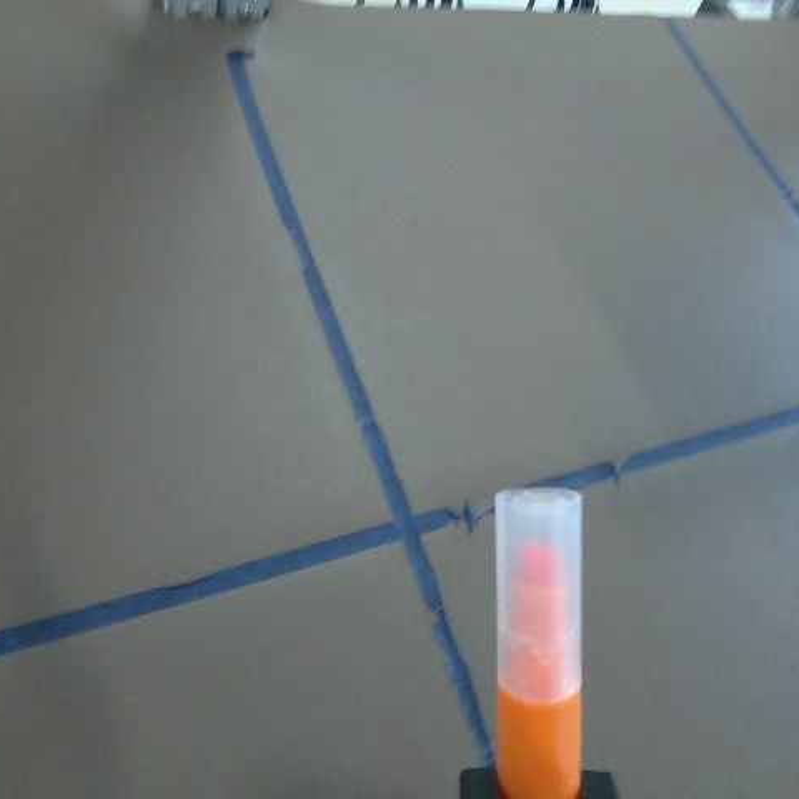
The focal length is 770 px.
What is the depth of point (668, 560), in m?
0.41
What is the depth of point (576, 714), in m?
0.14
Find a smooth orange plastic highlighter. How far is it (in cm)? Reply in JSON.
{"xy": [538, 520], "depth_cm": 13.2}
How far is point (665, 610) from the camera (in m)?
0.39
